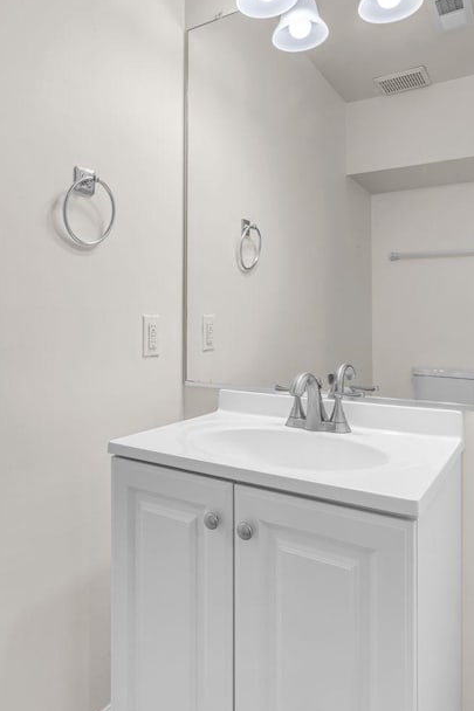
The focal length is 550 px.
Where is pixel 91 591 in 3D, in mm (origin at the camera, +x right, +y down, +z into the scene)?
(-372, 596, 1411)

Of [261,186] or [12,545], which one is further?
[261,186]

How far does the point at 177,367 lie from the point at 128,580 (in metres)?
0.71

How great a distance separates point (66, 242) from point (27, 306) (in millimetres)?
193

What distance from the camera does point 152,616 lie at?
1132 millimetres

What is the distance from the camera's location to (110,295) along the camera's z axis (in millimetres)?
1430

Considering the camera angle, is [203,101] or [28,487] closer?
[28,487]

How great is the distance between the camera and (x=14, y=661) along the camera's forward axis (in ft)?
3.93

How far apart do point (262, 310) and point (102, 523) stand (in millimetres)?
727

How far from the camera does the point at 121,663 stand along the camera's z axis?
118 centimetres

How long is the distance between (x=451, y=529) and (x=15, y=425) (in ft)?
3.04

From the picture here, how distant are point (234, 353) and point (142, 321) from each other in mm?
297

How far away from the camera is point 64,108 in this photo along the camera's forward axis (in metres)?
1.25

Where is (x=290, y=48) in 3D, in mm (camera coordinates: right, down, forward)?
(147, -851, 1498)

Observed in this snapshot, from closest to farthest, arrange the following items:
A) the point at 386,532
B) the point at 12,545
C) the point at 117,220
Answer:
the point at 386,532, the point at 12,545, the point at 117,220

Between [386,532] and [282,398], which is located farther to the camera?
[282,398]

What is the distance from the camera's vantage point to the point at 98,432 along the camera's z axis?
141 cm

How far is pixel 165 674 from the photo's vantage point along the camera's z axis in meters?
1.12

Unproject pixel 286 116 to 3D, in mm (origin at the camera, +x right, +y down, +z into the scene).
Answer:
(136, -676, 1535)

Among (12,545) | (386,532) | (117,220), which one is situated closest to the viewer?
(386,532)

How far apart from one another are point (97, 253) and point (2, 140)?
14.1 inches

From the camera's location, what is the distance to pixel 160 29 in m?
1.57

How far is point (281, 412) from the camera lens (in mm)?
1556
